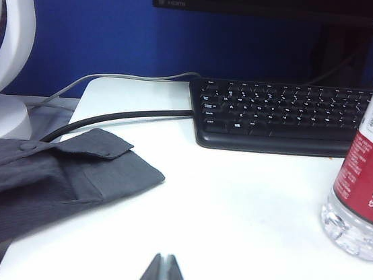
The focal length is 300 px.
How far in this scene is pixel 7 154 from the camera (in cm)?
22.8

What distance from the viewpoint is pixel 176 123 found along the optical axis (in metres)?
0.395

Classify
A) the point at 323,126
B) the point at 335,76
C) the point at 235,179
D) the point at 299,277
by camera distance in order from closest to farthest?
the point at 299,277 < the point at 235,179 < the point at 323,126 < the point at 335,76

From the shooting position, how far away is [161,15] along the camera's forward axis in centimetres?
49.2

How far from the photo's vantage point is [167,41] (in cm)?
51.8

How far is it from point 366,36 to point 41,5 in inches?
19.56

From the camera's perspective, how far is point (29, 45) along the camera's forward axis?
35.4 centimetres

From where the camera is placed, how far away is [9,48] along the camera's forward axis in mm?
328

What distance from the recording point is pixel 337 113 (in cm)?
40.5

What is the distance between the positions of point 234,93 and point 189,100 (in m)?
0.080

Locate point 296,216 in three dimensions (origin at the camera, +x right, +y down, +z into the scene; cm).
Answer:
(9.5, 6.7, 26.4)

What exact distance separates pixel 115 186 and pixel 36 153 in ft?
0.214

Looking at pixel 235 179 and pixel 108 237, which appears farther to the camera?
pixel 235 179

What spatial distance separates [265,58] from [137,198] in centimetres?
39.0

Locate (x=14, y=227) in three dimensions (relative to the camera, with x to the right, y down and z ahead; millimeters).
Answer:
(-113, 58, 206)

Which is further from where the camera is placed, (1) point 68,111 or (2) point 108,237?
(1) point 68,111

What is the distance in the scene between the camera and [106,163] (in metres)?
0.288
